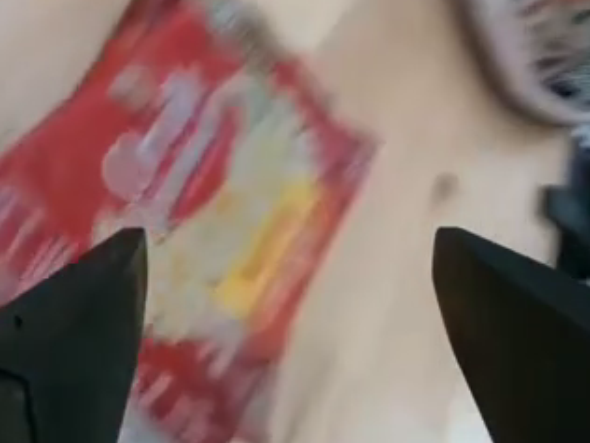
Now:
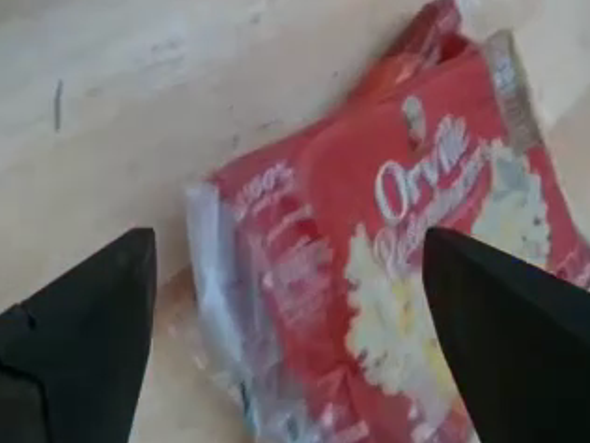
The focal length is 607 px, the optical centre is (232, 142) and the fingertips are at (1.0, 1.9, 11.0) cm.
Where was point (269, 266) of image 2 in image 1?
[15, 281]
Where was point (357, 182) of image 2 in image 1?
[85, 170]
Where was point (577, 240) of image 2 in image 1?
[347, 130]
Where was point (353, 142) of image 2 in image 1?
[72, 134]
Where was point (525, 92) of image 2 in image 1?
[259, 22]
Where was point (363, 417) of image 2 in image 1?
[162, 368]
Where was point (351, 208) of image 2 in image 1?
[86, 198]
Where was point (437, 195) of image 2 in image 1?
[181, 150]
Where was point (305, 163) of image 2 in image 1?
[27, 171]
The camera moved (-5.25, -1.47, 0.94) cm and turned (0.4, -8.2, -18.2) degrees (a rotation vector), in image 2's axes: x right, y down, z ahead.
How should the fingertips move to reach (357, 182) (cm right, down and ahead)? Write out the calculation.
In image 1: (85, 170)
Lens distortion: small
Corrected for the turn = (85, 170) rotated by (-0.4, 8.2, 18.2) degrees = (171, 141)
Shift in x = 171 - 357 = -186 px
Pixels from centre = 171 - 232 = -61 px
Depth = (focal length * move right - pixels from centre * move ahead) / shift = (607 * (-5.25) - (-61) * 0.94) / (-186) = (-3186.75 - (-57.34)) / (-186) = -3129.41 / (-186) = 16.8 cm
Right of the camera = (x - centre x) * depth / focal length = (357 - 232) * 16.8 / 607 = 3.5 cm
Down from the camera = (y - centre y) * depth / focal length = (182 - 142) * 16.8 / 607 = 1.1 cm
Offset = (right, down, depth) - fingertips = (3.5, 1.1, 16.8) - (1.0, 1.9, 11.0) = (2.5, -0.8, 5.8) cm
Between the fingers? no
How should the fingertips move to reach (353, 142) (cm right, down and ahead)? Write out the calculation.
In image 1: (72, 134)
Lens distortion: small
Corrected for the turn = (72, 134) rotated by (-0.4, 8.2, 18.2) degrees = (170, 104)
Shift in x = 170 - 353 = -183 px
Pixels from centre = 170 - 232 = -62 px
Depth = (focal length * move right - pixels from centre * move ahead) / shift = (607 * (-5.25) - (-62) * 0.94) / (-183) = (-3186.75 - (-58.28)) / (-183) = -3128.47 / (-183) = 17.1 cm
Right of the camera = (x - centre x) * depth / focal length = (353 - 232) * 17.1 / 607 = 3.4 cm
Down from the camera = (y - centre y) * depth / focal length = (142 - 142) * 17.1 / 607 = 0.0 cm
Offset = (right, down, depth) - fingertips = (3.4, 0.0, 17.1) - (1.0, 1.9, 11.0) = (2.4, -1.9, 6.1) cm
Between the fingers? no
